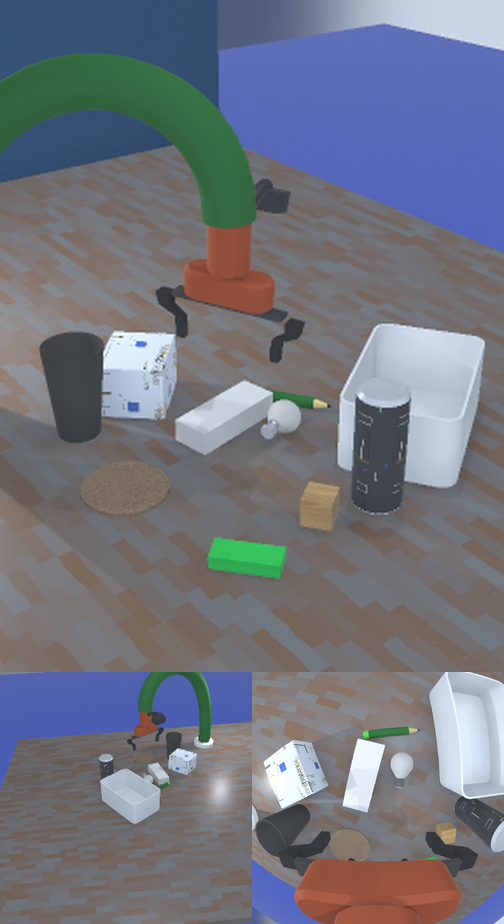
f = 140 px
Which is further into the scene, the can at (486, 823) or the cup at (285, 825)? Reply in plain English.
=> The cup, by depth.
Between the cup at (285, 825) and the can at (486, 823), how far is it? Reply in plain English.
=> roughly 29.9 cm
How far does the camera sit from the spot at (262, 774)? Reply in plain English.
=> Its depth is about 26.1 cm.
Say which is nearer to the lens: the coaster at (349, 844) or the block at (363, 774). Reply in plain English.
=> The nearer one is the block.
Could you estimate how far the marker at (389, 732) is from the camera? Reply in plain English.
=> The depth is 22.1 cm.
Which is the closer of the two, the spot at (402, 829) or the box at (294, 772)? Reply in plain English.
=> The box at (294, 772) is closer.
